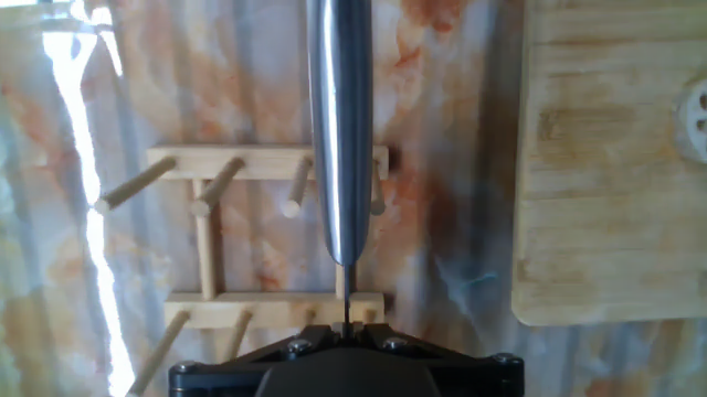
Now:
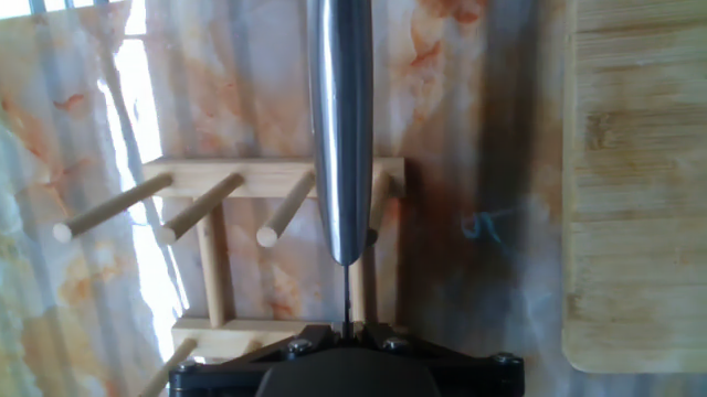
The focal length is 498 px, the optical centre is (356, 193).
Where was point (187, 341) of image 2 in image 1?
[180, 313]
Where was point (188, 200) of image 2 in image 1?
[186, 181]
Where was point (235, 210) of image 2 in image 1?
[230, 191]
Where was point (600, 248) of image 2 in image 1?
[546, 222]
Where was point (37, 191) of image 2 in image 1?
[32, 173]
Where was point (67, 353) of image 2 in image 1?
[55, 332]
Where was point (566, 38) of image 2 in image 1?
[522, 48]
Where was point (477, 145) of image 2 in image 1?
[448, 135]
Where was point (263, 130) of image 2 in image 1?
[261, 119]
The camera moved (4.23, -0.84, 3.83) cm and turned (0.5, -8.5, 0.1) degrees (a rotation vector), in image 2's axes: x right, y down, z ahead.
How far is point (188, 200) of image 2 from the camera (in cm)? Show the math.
In image 1: (186, 181)
Lens distortion: small
With the camera's turn undone = (186, 181) rotated by (-0.5, 8.5, -0.1) degrees = (265, 186)
Parallax in x = 265 - 188 = 77 px
Pixels from centre = 265 - 356 = -91 px
Depth = (focal length · move right - pixels from centre · move ahead) / parallax = (498 · 4.23 - (-91) · 3.83) / 77 = (2106.54 - (-348.53)) / 77 = 2455.07 / 77 = 31.9 cm
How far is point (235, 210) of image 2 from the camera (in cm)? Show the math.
In image 1: (230, 191)
Lens distortion: small
With the camera's turn undone = (230, 191) rotated by (-0.5, 8.5, -0.1) degrees = (306, 196)
Parallax in x = 306 - 235 = 71 px
Pixels from centre = 306 - 356 = -50 px
Depth = (focal length · move right - pixels from centre · move ahead) / parallax = (498 · 4.23 - (-50) · 3.83) / 71 = (2106.54 - (-191.5)) / 71 = 2298.04 / 71 = 32.4 cm
